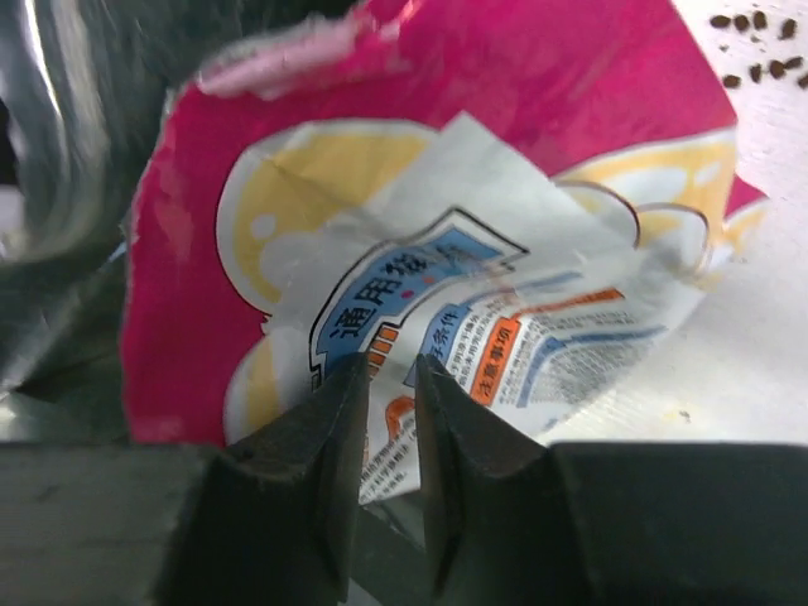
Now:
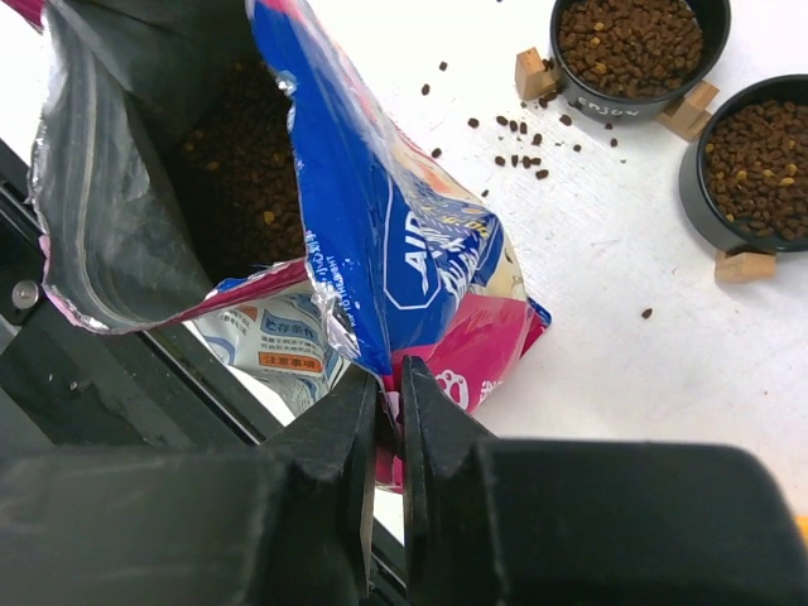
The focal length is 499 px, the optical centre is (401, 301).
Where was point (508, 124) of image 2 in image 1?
[731, 23]
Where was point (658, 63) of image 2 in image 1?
out of view
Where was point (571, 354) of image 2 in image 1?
out of view
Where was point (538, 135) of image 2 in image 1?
[789, 22]
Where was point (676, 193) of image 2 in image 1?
out of view
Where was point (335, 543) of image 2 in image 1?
on the gripper
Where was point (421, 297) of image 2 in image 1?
moved
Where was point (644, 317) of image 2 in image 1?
out of view
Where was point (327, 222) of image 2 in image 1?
moved
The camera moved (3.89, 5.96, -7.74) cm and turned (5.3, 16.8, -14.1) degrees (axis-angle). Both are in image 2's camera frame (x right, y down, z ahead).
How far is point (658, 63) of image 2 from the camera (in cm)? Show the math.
In image 1: out of view, so can't triangulate
Depth by eye ≈ 37.0 cm
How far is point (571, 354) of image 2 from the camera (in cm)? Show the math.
In image 1: out of view, so can't triangulate
Depth by eye ≈ 39.8 cm
